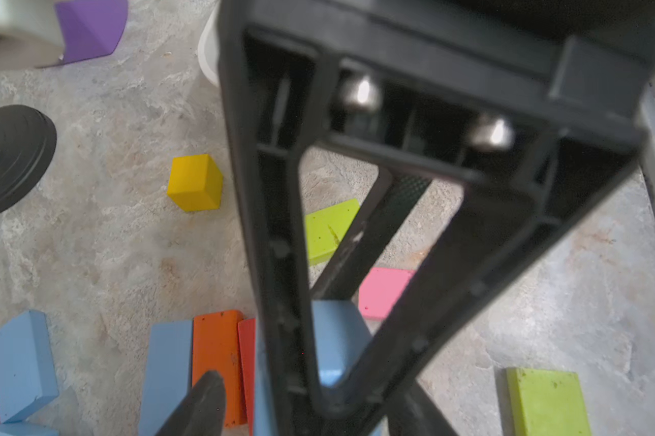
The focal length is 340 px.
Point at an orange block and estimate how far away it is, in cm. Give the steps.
Location: (215, 327)
Edge pixels: (192, 369), (240, 368)
Size in pixels = √((240 − 192)² + (369 − 368)²) = 48 px
Physical size ≈ 2.9 cm
Distance = focal length × physical size ÷ size in pixels = 340 × 2.9 ÷ 48 = 20.5 cm
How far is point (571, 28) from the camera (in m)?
0.046
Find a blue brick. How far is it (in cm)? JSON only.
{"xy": [22, 343], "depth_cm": 22.7}
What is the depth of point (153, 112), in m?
0.320
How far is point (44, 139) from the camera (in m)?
0.313
